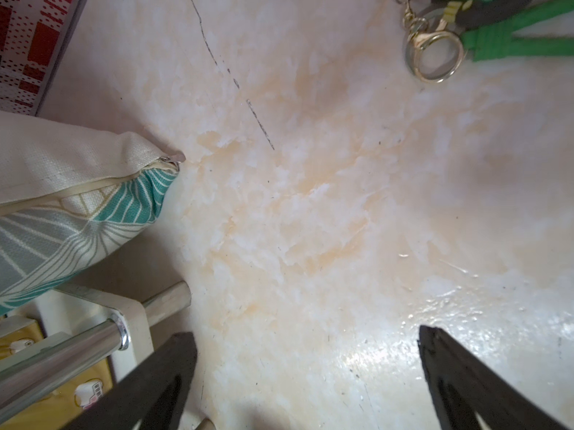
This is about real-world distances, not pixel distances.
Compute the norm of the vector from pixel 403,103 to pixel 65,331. 15.6 in
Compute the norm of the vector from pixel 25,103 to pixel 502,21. 25.5 in
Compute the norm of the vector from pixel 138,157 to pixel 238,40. 5.4 in
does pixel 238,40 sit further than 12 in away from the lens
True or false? False
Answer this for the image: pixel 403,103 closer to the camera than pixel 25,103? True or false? True
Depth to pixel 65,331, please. 11.6 in
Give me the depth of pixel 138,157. 9.5 in
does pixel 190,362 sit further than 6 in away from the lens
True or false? False
